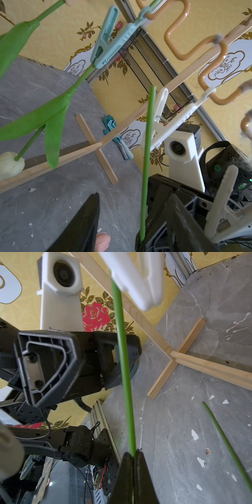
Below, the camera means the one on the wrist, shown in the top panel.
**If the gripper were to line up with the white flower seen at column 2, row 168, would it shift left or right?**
left

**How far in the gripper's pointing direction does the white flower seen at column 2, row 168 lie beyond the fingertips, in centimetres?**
7.3 centimetres

